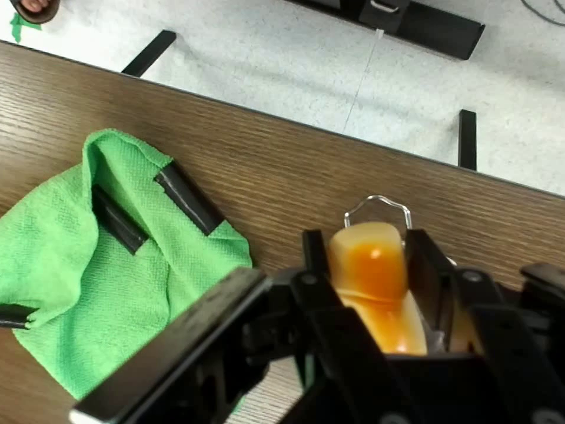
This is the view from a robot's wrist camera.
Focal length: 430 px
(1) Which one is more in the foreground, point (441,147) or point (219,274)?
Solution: When point (441,147) and point (219,274) are compared by distance to the camera, the closer is point (219,274).
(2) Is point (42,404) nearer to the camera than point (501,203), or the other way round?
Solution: Of point (501,203) and point (42,404), the one in front from the camera's view is point (501,203).
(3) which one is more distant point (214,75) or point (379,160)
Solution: Comparing point (214,75) with point (379,160), the object at greater depth is point (214,75).
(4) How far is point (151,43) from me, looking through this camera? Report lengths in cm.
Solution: The distance between the camera and point (151,43) comes out to 95.6 centimeters.
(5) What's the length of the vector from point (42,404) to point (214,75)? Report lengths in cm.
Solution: The 3D distance between point (42,404) and point (214,75) comes to 84.2 centimeters.
